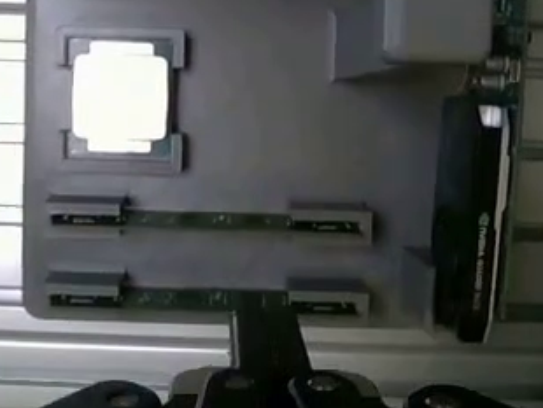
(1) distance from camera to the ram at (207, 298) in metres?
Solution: 0.328 metres
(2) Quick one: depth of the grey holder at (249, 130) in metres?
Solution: 0.317 metres
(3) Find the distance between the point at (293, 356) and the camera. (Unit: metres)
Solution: 0.132 metres
